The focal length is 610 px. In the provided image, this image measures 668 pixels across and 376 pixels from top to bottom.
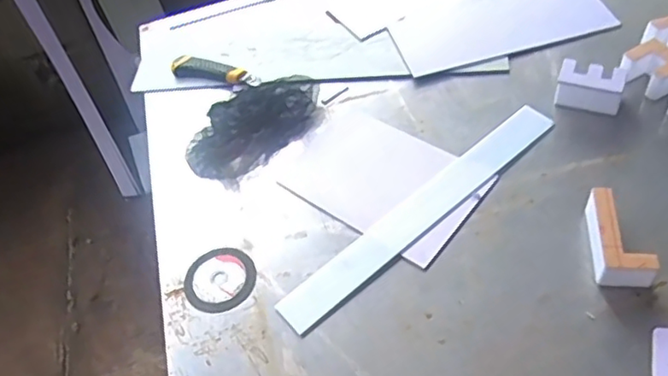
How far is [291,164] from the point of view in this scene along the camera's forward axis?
2.892ft

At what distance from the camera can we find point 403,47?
1.011 meters

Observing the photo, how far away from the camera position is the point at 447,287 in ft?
2.343

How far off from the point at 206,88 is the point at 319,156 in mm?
240

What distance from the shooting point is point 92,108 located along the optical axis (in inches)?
71.02

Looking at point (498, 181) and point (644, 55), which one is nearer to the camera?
point (498, 181)

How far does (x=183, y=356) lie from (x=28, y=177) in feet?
4.796

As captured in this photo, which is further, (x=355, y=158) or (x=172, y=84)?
(x=172, y=84)

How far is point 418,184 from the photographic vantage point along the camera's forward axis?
816 millimetres

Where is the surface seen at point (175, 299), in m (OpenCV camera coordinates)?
(-0.195, 0.137, 0.750)

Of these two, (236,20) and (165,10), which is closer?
(236,20)

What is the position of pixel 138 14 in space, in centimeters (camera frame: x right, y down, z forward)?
(-57.1, -50.6, 178.4)

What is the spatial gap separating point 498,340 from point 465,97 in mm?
375

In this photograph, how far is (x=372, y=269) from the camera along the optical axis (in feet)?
2.429

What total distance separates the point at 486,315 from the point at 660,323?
7.13 inches

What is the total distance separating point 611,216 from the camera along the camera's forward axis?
0.692 meters

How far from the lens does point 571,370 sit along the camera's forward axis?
63.0 centimetres

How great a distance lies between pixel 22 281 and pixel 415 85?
4.204 feet

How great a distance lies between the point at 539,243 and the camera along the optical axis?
2.432 ft

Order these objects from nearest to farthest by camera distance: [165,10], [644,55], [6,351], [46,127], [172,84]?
1. [644,55]
2. [172,84]
3. [6,351]
4. [165,10]
5. [46,127]

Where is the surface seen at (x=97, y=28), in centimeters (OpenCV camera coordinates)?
(-67.6, -45.6, 174.7)

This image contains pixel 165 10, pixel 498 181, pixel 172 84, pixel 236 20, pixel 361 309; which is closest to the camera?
pixel 361 309

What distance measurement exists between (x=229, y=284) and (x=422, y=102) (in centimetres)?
38.8
